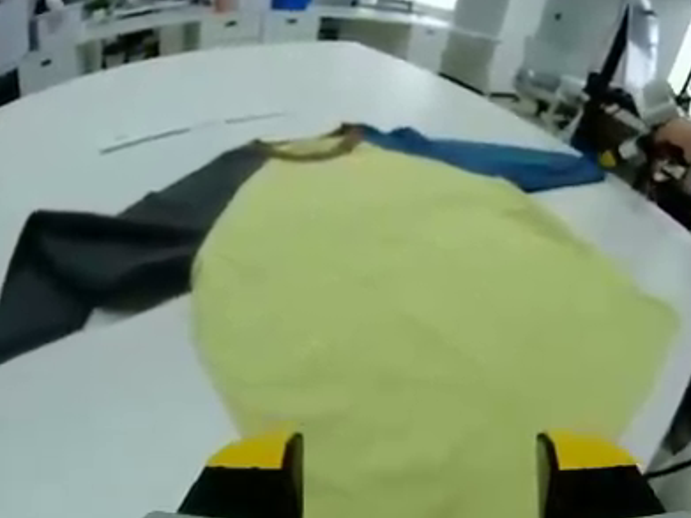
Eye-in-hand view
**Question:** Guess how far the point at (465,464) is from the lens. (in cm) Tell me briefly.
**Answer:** That's 16.6 centimeters.

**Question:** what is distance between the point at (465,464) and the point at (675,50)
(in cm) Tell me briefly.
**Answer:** Around 457.2 centimeters.

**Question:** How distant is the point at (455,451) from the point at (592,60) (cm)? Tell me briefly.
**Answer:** Close to 465.1 centimeters.

